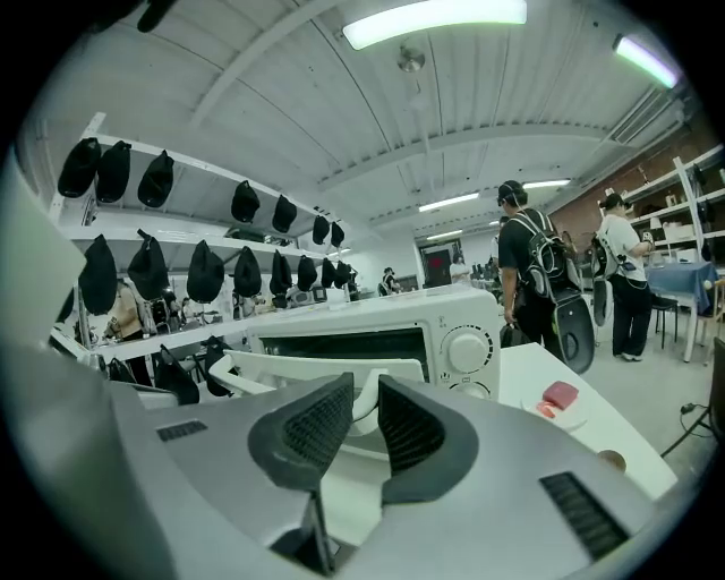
**Question:** does the surface at [389, 145] sit closer to the lens than the surface at [240, 355] does
**Answer:** No

**Question:** How far are the surface at [465, 349] and the surface at [389, 145] from each other? A rough figure will do.
**Answer:** About 8 feet

**Question:** Is the surface at [412, 186] in excess of 7 feet from the lens?
**Answer:** Yes

**Question:** For this image, is the surface at [465, 349] less than 0.25 feet away from the camera?
**Answer:** No

**Question:** Check: the surface at [448, 318] nearer than 0.4 feet to camera?
**Answer:** No

**Question:** Need depth of the surface at [339, 146] from the camera. A rough figure will do.
**Answer:** About 6 feet

**Question:** Tell me how far into the scene the surface at [279, 180] sits, measured from the camera. A rough figure will do.
**Answer:** About 6 feet

